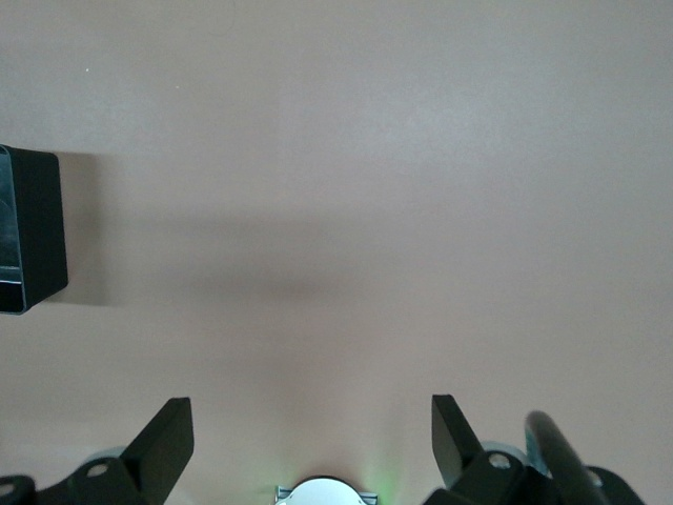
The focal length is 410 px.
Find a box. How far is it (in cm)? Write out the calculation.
Position in the image: (33, 231)
Edges: (34, 150), (34, 305)
Size in pixels = 305 - 150 = 155 px
Physical size ~ 22.7 cm
Distance from the camera = focal length * physical size / size in pixels = 410 * 22.7 / 155 = 60.0 cm
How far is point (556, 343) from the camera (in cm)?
66.0
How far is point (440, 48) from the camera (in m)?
0.58
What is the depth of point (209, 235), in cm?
65.8
